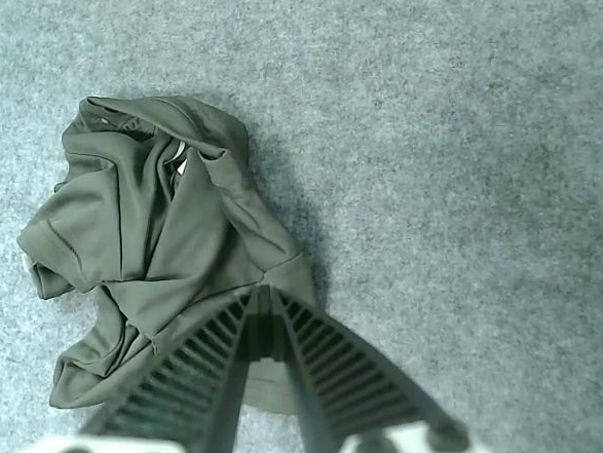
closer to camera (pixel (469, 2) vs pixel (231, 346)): Pixel (231, 346).
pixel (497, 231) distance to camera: 0.28 metres.
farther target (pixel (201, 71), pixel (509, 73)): Pixel (201, 71).
